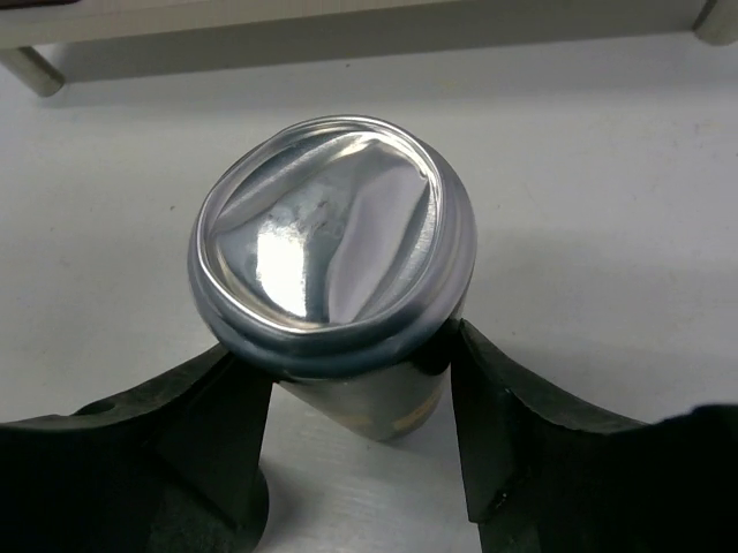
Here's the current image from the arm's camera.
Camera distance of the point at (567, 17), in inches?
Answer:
10.8 inches
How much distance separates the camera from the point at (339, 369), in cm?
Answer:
7.5 centimetres
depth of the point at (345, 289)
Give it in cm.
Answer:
7.6 centimetres
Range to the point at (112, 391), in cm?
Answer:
24.2 centimetres
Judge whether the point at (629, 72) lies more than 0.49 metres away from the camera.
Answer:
Nope
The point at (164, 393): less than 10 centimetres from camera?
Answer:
Yep
